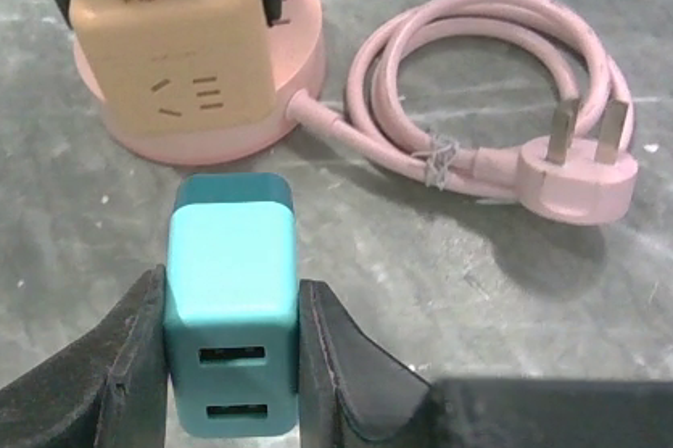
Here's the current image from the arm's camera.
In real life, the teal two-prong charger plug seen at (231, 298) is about 0.056 metres long.
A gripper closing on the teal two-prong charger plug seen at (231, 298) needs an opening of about 0.024 metres.
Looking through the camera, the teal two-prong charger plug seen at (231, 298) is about 0.129 metres away.
